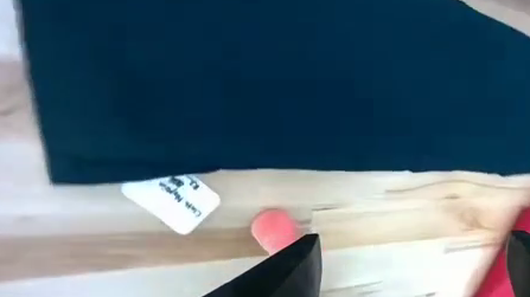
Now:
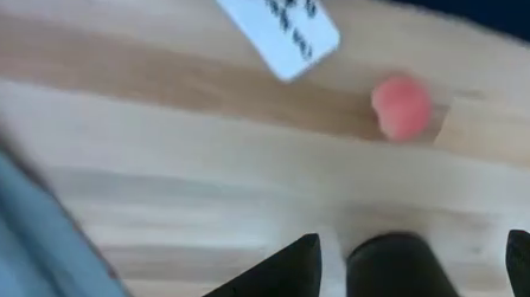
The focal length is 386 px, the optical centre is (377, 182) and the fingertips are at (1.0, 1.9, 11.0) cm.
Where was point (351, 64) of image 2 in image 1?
[232, 211]
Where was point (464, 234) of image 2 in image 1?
out of view
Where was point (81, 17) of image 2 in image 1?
[19, 229]
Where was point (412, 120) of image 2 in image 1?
[283, 234]
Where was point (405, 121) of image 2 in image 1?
[278, 236]
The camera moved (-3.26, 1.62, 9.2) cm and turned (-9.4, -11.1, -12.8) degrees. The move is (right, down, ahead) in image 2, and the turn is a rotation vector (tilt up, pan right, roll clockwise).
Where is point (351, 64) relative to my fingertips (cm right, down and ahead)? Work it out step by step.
Match in image 1: (232, 211)
Lens distortion: small
Without the rotation = (232, 211) rotated by (9.4, 11.1, 12.8) degrees = (316, 125)
Shift in y = 125 - 64 = 61 px
Pixels from centre = 125 - 182 = -57 px
Depth = (focal length * move down - pixels from centre * move ahead) / shift = (386 * 1.62 - (-57) * 9.2) / 61 = (625.32 - (-524.4)) / 61 = 1149.72 / 61 = 18.8 cm
Right of the camera = (x - centre x) * depth / focal length = (351 - 377) * 18.8 / 386 = -1.3 cm
Down from the camera = (y - centre y) * depth / focal length = (64 - 182) * 18.8 / 386 = -5.7 cm
Offset = (right, down, depth) - fingertips = (-1.3, -5.7, 18.8) - (1.0, 1.9, 11.0) = (-2.3, -7.6, 7.8) cm
Would the fingertips close on that exact spot? no
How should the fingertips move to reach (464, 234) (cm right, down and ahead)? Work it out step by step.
Match in image 1: out of view, so can't triangulate
Estimated depth ≈ 28.6 cm
Right of the camera = (x - centre x) * depth / focal length = (464 - 377) * 28.6 / 386 = 6.4 cm
Down from the camera = (y - centre y) * depth / focal length = (234 - 182) * 28.6 / 386 = 3.9 cm
Offset = (right, down, depth) - fingertips = (6.4, 3.9, 28.6) - (1.0, 1.9, 11.0) = (5.4, 2.0, 17.6) cm
Would the fingertips close on that exact spot? no
